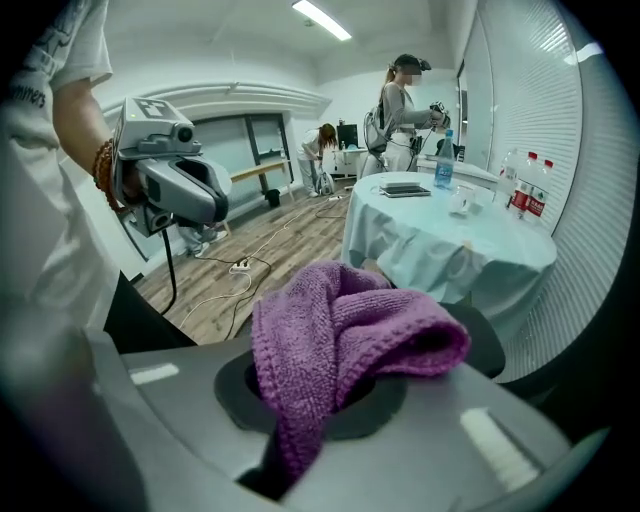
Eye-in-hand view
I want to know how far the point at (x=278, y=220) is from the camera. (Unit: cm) ~224.0 cm.
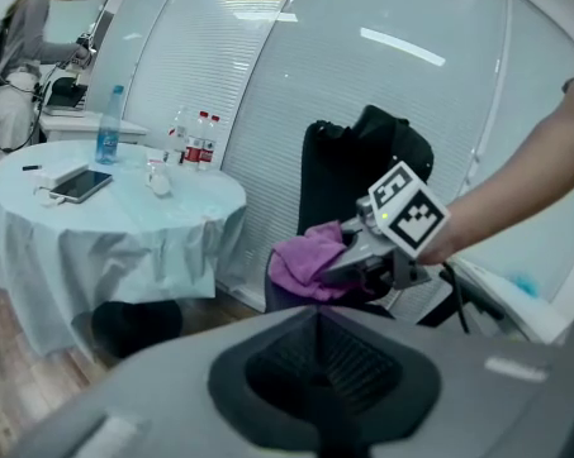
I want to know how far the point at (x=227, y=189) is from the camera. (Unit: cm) ~65.1 cm.
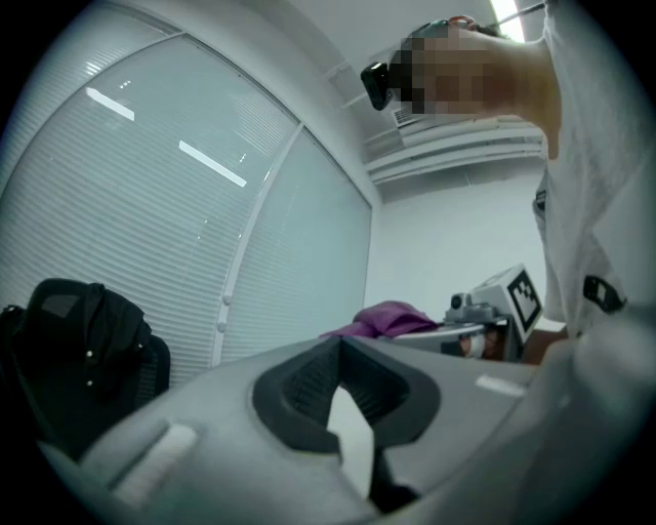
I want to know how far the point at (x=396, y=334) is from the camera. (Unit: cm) ~12.8 cm.
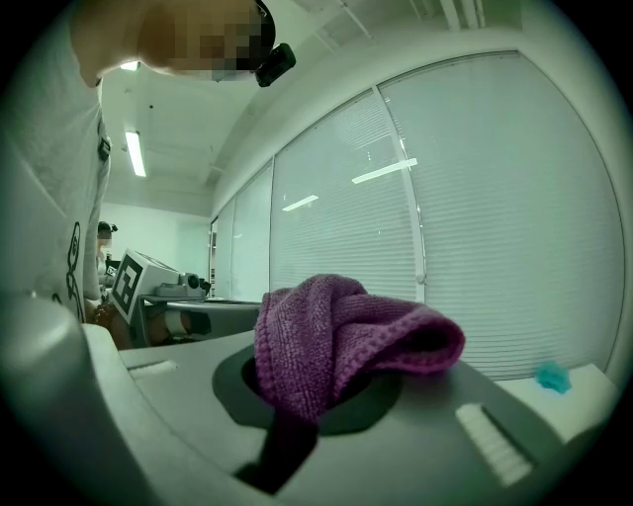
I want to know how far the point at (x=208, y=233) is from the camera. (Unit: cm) ~353.5 cm.
